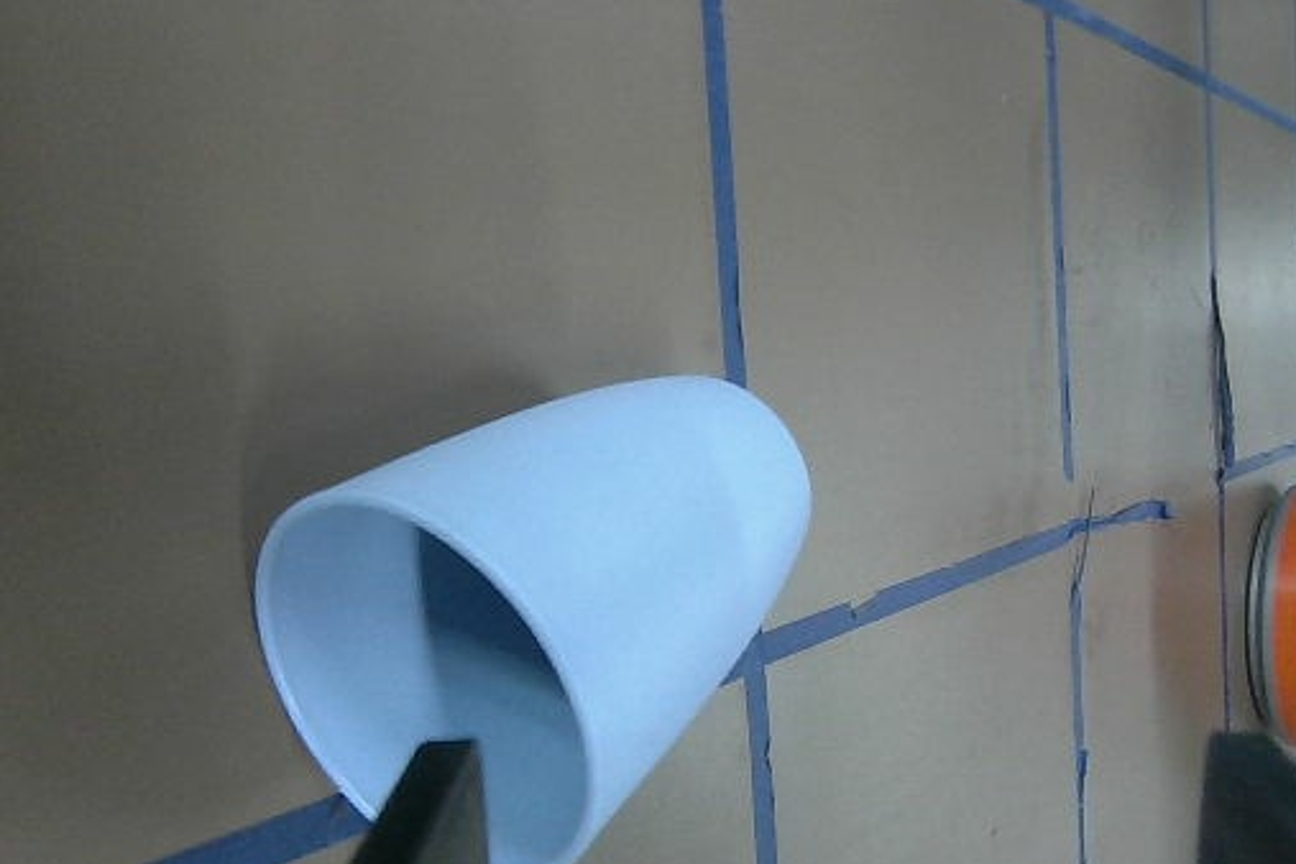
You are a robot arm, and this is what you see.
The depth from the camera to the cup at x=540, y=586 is 190 mm.
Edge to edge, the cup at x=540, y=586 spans 71 mm.
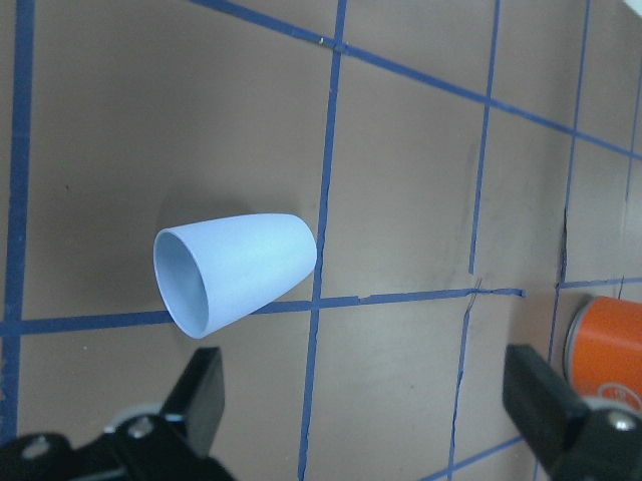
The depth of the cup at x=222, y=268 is 295 mm.
